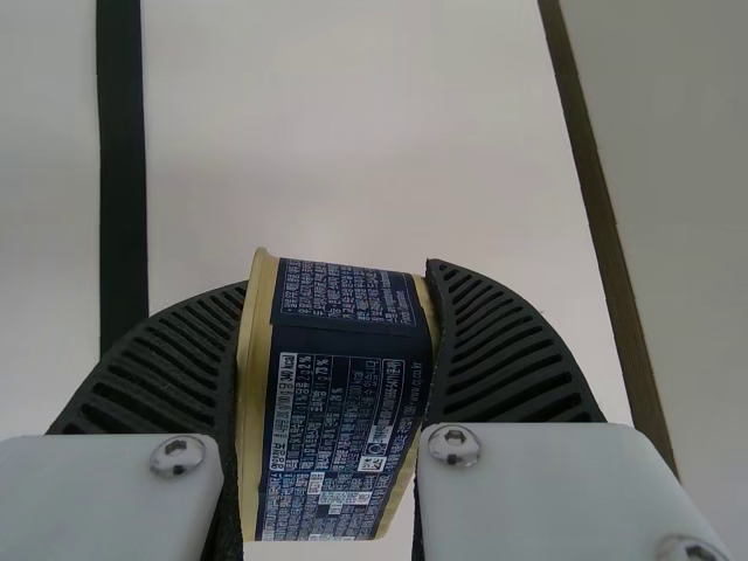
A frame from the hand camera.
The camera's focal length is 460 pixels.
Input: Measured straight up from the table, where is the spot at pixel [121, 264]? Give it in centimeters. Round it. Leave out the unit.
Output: 0
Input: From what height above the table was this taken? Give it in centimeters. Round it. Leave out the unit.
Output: 27
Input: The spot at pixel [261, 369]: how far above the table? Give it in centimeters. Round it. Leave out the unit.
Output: 17
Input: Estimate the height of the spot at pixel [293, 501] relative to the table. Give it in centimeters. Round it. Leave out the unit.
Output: 14
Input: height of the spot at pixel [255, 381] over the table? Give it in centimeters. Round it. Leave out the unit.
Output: 17
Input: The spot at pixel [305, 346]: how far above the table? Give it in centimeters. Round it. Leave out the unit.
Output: 17
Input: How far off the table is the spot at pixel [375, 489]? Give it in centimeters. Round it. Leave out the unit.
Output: 15
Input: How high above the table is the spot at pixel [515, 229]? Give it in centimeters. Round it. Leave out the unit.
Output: 0
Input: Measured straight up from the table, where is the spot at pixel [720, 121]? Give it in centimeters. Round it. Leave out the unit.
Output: 2
